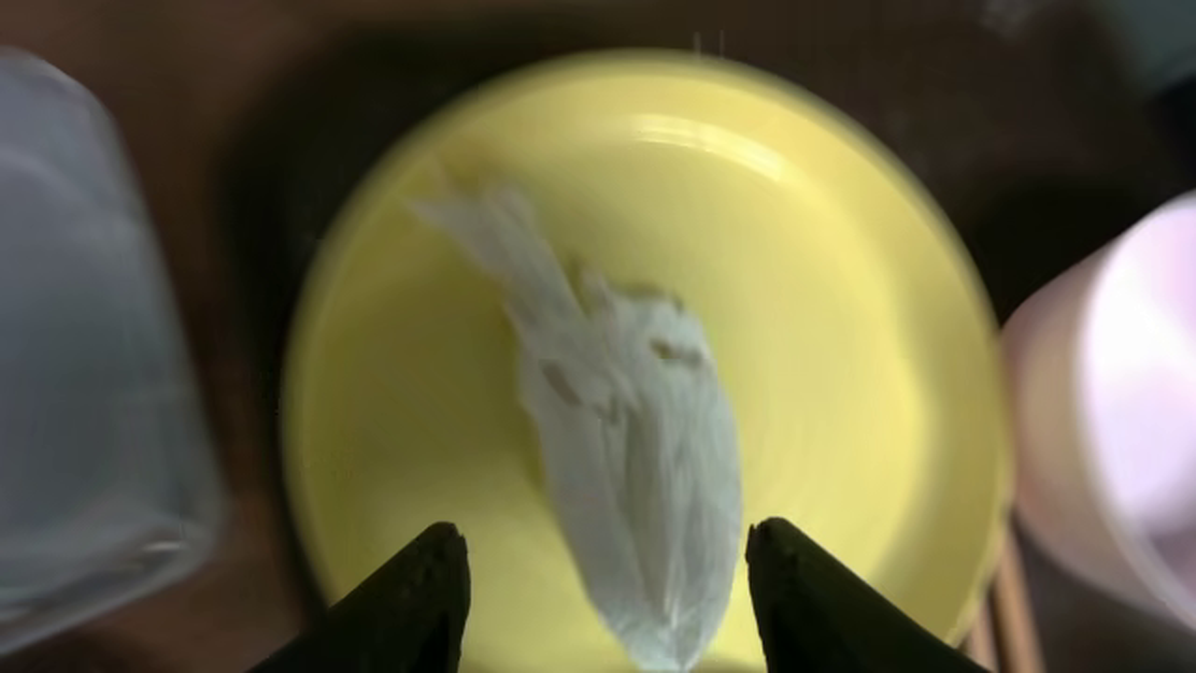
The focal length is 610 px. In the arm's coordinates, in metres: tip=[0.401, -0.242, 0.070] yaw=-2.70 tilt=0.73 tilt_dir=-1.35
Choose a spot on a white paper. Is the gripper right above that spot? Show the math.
White paper: pixel (621, 391)
Where the gripper would land: (558, 532)
Offset right in the image ≈ 0.013 m
Offset up in the image ≈ 0.032 m
Image right, in the arm's axes = (cos(yaw), sin(yaw)) = (cos(-2.70), sin(-2.70)) = (-0.904, -0.427)
Image up, in the arm's axes = (-sin(yaw), cos(yaw)) = (0.427, -0.904)
Move = offset right × image right + offset up × image up = 0.013 × (-0.904, -0.427) + 0.032 × (0.427, -0.904) = (0.002, -0.034) m
Goal = tip + move = (0.401, -0.242) + (0.002, -0.034) = (0.403, -0.276) m
Distance to move = √(0.002² + (-0.034)²) = 0.034 m
Lined up (within 0.02 m)? 0.034 ≥ 0.02, so no
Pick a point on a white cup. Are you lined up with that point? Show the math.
White cup: pixel (1131, 458)
Where the gripper would land: (558, 532)
Offset right in the image ≈ 0.180 m
Offset up in the image ≈ 0.020 m
Image right, in the arm's axes = (cos(yaw), sin(yaw)) = (cos(-2.70), sin(-2.70)) = (-0.904, -0.427)
Image up, in the arm's axes = (-sin(yaw), cos(yaw)) = (0.427, -0.904)
Move = offset right × image right + offset up × image up = 0.180 × (-0.904, -0.427) + 0.020 × (0.427, -0.904) = (-0.154, -0.095) m
Goal = tip + move = (0.401, -0.242) + (-0.154, -0.095) = (0.247, -0.337) m
Distance to move = √((-0.154)² + (-0.095)²) = 0.181 m
Lined up (within 0.02 m)? 0.181 ≥ 0.02, so no
